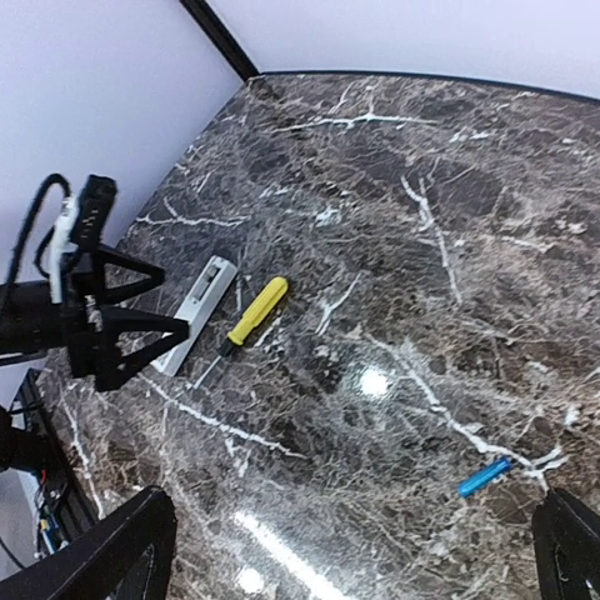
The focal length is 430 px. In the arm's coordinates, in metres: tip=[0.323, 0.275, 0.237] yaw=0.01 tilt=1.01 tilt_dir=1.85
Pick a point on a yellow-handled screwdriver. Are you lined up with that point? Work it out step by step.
Yellow-handled screwdriver: pixel (256, 310)
Spot straight below the gripper: (479, 513)
Error right in the picture ≈ -0.201 m
Error up in the picture ≈ 0.201 m
Picture right, in the arm's axes = (cos(yaw), sin(yaw)) = (cos(0.01), sin(0.01)) = (1.000, 0.010)
Picture up, in the arm's axes = (-sin(yaw), cos(yaw)) = (-0.010, 1.000)
Move = error right * picture right + error up * picture up = -0.201 * (1.000, 0.010) + 0.201 * (-0.010, 1.000) = (-0.203, 0.199) m
Target = tip + move = (0.323, 0.275) + (-0.203, 0.199) = (0.120, 0.474) m
Distance to move = sqrt((-0.203)^2 + 0.199^2) = 0.284 m
Lined up (within 0.02 m)? 0.284 >= 0.02, so no
